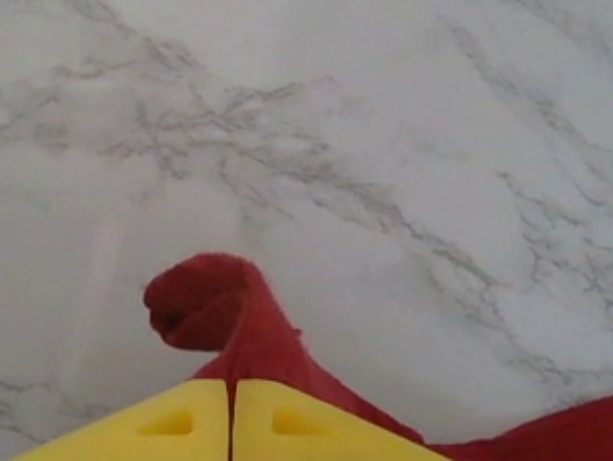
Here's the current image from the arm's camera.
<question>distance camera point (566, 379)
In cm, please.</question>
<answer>Depth: 37.8 cm.</answer>
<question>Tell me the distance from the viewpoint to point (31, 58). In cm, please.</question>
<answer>33.0 cm, roughly.</answer>
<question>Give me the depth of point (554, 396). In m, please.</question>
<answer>I'd estimate 0.374 m.</answer>
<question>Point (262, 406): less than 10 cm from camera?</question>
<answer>yes</answer>
